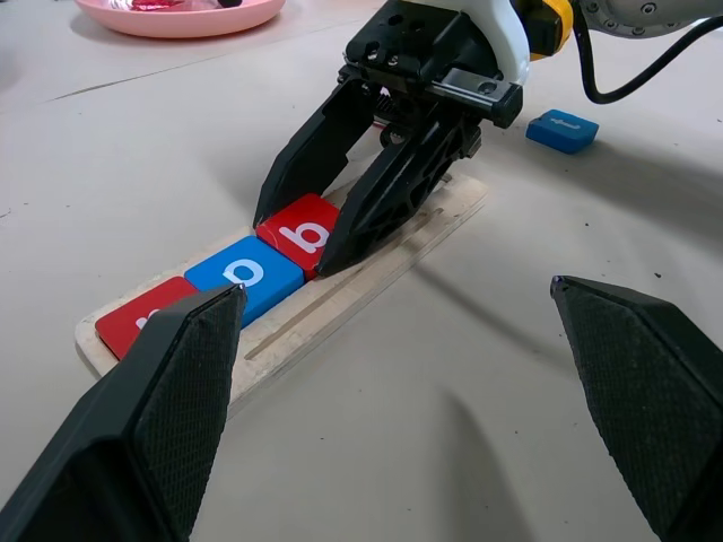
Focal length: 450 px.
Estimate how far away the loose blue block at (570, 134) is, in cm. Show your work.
Real span ≈ 3.6 cm
Endpoints: (532, 120), (592, 142)
Span in pixels = √((592 - 532)² + (142 - 120)²) = 64 px
Depth = focal length × real span / span in pixels = 450 × 3.6 / 64 = 25.3 cm
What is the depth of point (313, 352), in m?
0.148
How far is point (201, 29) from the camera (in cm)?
35.8
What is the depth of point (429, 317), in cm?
16.2
